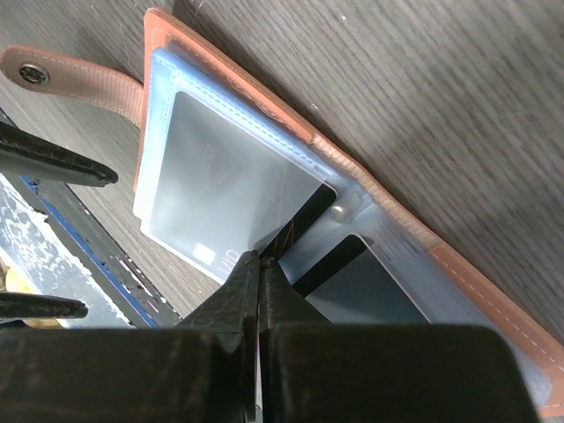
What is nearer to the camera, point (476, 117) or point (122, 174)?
point (476, 117)

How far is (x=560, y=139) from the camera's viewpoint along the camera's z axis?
2.89 inches

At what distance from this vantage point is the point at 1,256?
653mm

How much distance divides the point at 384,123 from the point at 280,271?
2.22 inches

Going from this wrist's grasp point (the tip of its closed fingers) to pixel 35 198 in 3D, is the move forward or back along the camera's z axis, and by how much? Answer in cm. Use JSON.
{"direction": "forward", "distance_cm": 15.9}

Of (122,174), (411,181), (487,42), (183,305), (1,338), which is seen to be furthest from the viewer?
(183,305)

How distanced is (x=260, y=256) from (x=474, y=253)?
0.237ft

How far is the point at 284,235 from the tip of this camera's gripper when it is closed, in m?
0.025

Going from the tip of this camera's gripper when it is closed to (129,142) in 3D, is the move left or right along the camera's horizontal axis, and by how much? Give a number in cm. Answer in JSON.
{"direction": "left", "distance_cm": 6.1}

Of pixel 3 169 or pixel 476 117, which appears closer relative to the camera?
pixel 476 117

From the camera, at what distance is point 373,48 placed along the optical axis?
85 millimetres

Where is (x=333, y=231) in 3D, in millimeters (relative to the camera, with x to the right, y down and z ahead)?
(15, 6, 114)

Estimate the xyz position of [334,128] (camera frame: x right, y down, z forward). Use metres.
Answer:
(0.014, -0.022, 0.102)

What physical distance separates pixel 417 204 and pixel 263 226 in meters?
0.053

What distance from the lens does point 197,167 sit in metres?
0.129

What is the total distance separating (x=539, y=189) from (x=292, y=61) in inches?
2.51

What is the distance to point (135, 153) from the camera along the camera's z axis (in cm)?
17.5

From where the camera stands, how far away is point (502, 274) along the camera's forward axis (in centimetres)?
9.7

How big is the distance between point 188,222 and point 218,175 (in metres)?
0.038

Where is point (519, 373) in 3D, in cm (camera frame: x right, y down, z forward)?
(2.1, 1.4, 3.3)

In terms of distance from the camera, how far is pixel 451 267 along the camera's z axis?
0.099 metres

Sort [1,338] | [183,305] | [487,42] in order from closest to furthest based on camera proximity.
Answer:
[1,338] < [487,42] < [183,305]

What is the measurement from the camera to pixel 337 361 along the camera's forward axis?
3.2 centimetres

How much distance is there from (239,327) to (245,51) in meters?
0.073

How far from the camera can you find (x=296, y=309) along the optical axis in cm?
9.0

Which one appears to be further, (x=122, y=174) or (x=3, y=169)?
(x=122, y=174)

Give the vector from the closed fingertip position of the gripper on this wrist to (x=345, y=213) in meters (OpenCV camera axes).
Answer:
(0.026, -0.019, -0.041)
